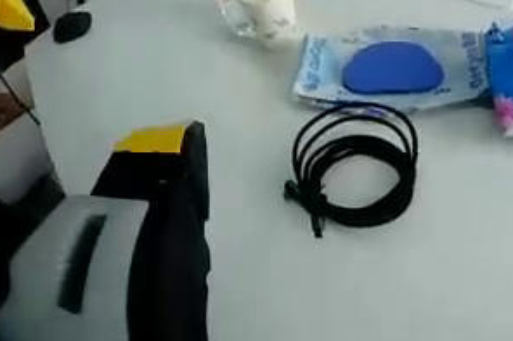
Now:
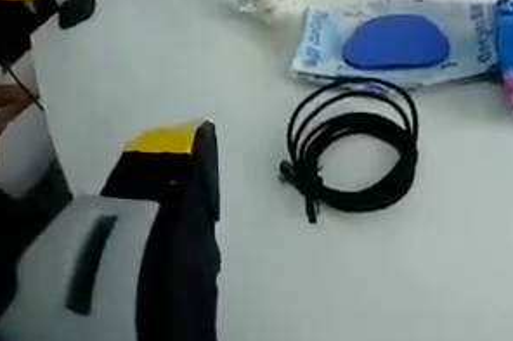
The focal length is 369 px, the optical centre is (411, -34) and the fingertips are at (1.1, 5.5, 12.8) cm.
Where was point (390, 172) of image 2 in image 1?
[391, 190]
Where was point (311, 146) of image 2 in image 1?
[314, 166]
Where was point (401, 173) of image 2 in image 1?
[401, 191]
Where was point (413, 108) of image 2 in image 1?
[412, 131]
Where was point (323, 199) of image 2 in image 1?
[328, 216]
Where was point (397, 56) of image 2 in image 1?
[393, 81]
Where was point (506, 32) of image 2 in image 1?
[497, 59]
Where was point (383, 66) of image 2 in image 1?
[380, 91]
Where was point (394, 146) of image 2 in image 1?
[393, 166]
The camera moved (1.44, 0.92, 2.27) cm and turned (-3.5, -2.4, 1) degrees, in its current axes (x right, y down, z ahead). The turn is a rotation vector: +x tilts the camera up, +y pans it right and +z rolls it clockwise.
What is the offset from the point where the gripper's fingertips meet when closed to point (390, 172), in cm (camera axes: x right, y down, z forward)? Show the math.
Same point in image 1: (391, 190)
Lens distortion: noticeable, but triangulation still works here
Without the rotation = (391, 190) rotated by (3.5, 2.4, -1) degrees = (410, 160)
Disparity in x = 410 - 390 = 20 px
Pixels from centre = 410 - 411 = -1 px
Depth = (focal length * move right - pixels from centre * move ahead) / disparity = (369 * 1.44 - (-1) * 2.27) / 20 = (531.36 - (-2.27)) / 20 = 533.63 / 20 = 26.7 cm
Right of the camera: about -1.7 cm
Down from the camera: about 16.8 cm
Offset = (right, down, depth) - fingertips = (-1.7, 16.8, 26.7) - (1.1, 5.5, 12.8) = (-2.8, 11.3, 13.9) cm
Would the fingertips close on that exact spot? no
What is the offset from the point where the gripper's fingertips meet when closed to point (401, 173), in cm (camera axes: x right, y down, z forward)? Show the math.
Same point in image 1: (401, 191)
Lens distortion: noticeable, but triangulation still works here
Without the rotation = (401, 191) rotated by (3.5, 2.4, -1) degrees = (420, 161)
Disparity in x = 420 - 401 = 19 px
Pixels from centre = 420 - 411 = 9 px
Depth = (focal length * move right - pixels from centre * move ahead) / disparity = (369 * 1.44 - 9 * 2.27) / 19 = (531.36 - 20.43) / 19 = 510.93 / 19 = 26.9 cm
Right of the camera: about -0.8 cm
Down from the camera: about 17.0 cm
Offset = (right, down, depth) - fingertips = (-0.8, 17.0, 26.9) - (1.1, 5.5, 12.8) = (-1.9, 11.5, 14.1) cm
Would the fingertips close on that exact spot? no
